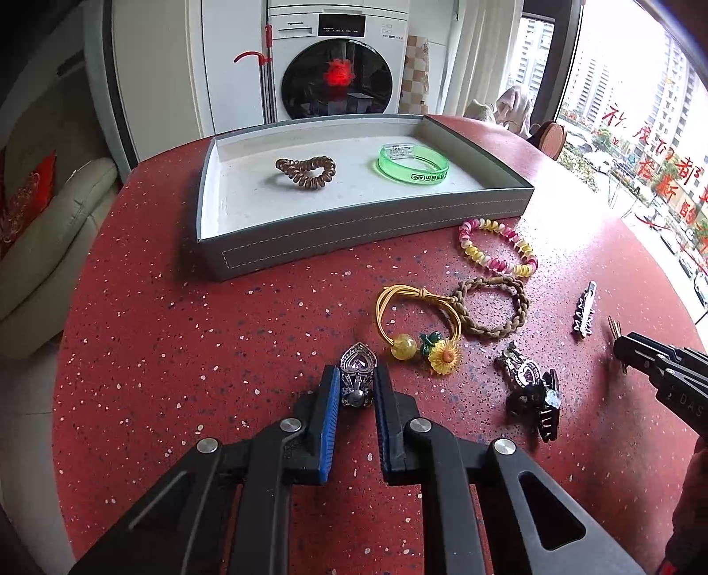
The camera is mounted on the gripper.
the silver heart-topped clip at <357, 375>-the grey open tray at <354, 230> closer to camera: the silver heart-topped clip
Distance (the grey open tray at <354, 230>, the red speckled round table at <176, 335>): 0.13 m
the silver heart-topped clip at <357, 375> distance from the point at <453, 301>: 0.07 m
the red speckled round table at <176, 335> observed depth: 0.14 m
